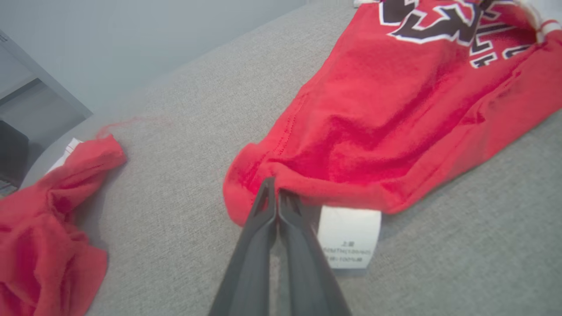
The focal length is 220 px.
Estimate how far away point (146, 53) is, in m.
0.540
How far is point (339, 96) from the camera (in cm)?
13.4
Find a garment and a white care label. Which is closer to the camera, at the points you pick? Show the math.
Garment: pixel (434, 84), depth: about 13.8 cm
White care label: pixel (350, 225), depth: about 9.9 cm
Comparison: 9.9 < 13.8
Closer: white care label
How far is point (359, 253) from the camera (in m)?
0.099
